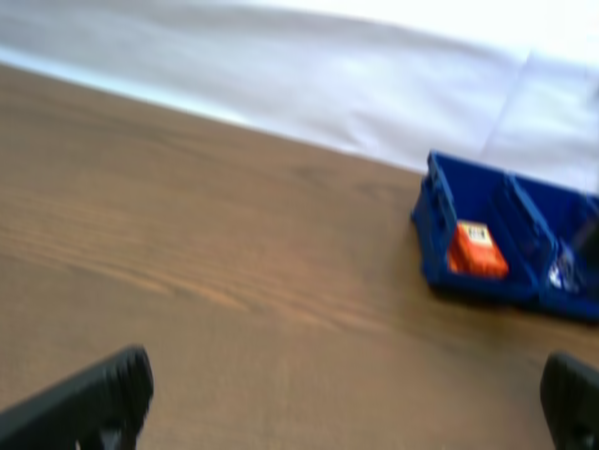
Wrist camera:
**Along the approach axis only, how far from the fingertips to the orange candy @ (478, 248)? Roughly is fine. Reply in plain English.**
The fingertips would draw level with the orange candy @ (478, 248) after a forward move of 0.28 metres.

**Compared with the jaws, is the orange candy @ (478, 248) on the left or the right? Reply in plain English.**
Relative to my fingers, the orange candy @ (478, 248) is on my right.

